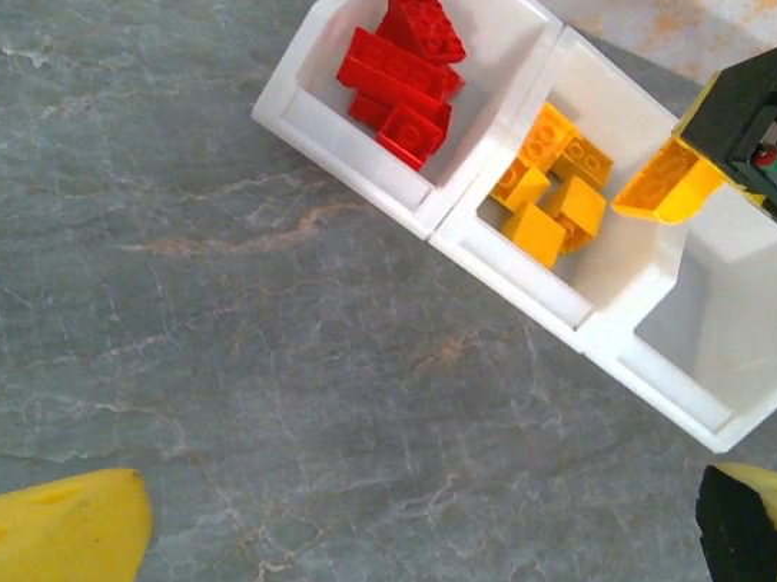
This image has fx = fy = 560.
Estimate how much forward motion is left before the fingertips draw level with the white tray at (435, 218). (in millimetres) Number only.
Answer: 237
Needed: the hand-frame displacement taking the fingertips to the yellow-orange brick at (660, 183). (in millimetres) Number only. Count right and down and forward as positive.
Answer: (109, -3, 183)
How big is the sideways gap from the hand to the white tray at (435, 218), and which way? (in millimetres) Number only. Positive means right.
Answer: 8
